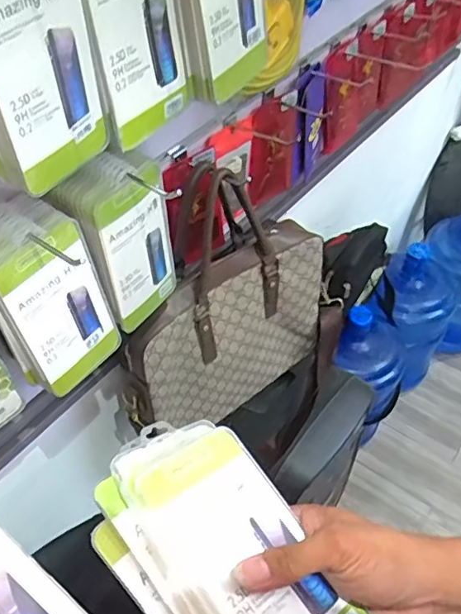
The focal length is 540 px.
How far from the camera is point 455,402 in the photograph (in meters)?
1.599

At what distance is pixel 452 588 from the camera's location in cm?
34.1

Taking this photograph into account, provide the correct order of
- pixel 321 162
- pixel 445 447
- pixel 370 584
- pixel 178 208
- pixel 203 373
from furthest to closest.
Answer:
pixel 445 447, pixel 321 162, pixel 203 373, pixel 178 208, pixel 370 584

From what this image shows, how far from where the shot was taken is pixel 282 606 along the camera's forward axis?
0.334 m

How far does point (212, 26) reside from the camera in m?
0.458

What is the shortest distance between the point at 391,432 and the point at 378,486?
0.173 m

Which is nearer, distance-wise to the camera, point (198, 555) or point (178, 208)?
point (198, 555)

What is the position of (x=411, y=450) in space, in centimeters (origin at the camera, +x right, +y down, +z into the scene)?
(49.1, 39.5, 151.8)

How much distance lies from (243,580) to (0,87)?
344 mm

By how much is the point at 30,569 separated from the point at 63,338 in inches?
9.40

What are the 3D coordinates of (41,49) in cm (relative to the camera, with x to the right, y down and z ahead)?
(-12.5, -17.1, 35.4)

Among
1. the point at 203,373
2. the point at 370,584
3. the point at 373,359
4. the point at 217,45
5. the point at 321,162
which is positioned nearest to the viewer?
the point at 370,584

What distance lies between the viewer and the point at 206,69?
0.475m

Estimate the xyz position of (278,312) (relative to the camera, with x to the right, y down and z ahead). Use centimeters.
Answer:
(7.2, 0.9, 83.0)

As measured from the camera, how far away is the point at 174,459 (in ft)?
1.216

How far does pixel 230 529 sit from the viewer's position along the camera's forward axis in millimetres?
359

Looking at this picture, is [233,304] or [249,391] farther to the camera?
[249,391]

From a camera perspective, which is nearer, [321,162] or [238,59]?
[238,59]

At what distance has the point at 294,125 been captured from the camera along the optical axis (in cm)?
80.6

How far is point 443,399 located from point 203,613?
56.33 inches

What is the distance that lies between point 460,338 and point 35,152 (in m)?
1.569

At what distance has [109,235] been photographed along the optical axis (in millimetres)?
489

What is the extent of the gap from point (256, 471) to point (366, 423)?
1042mm
